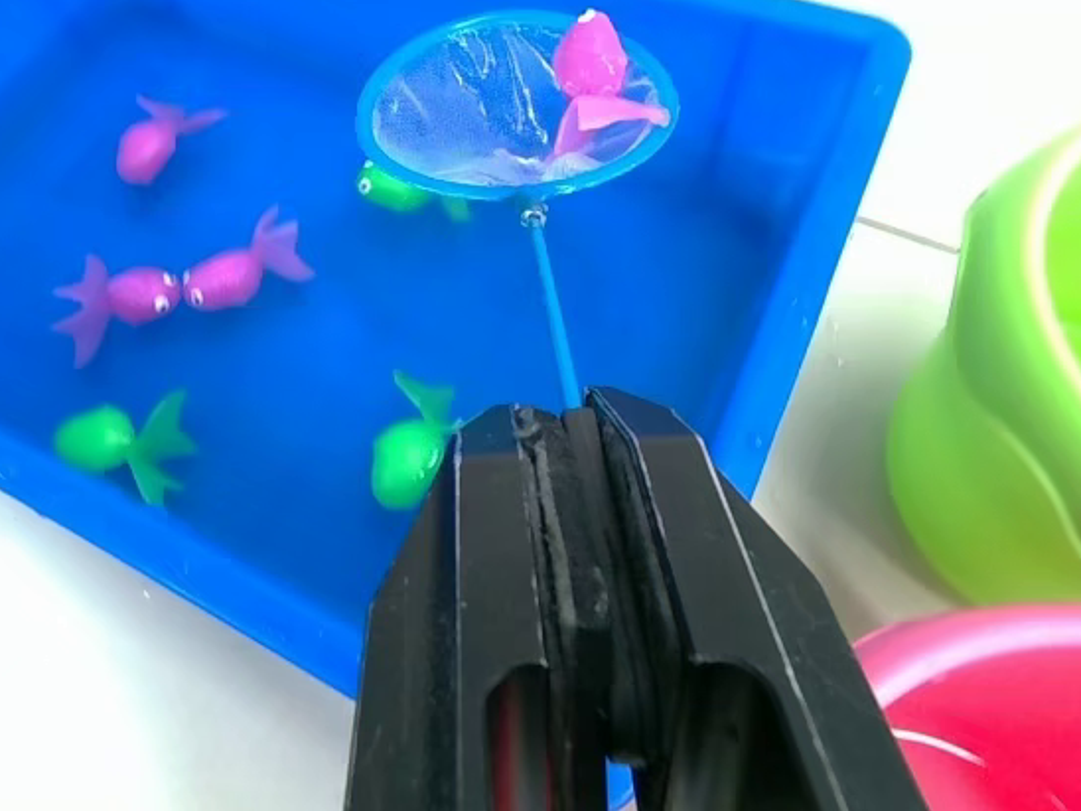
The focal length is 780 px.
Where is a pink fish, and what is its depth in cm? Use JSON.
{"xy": [227, 281], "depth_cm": 23.1}
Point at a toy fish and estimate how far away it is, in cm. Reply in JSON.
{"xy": [143, 293], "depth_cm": 23.2}
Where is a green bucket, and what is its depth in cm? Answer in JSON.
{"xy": [1003, 421], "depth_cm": 14.7}
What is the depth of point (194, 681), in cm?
21.6
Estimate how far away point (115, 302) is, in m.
0.238
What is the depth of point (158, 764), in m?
0.209
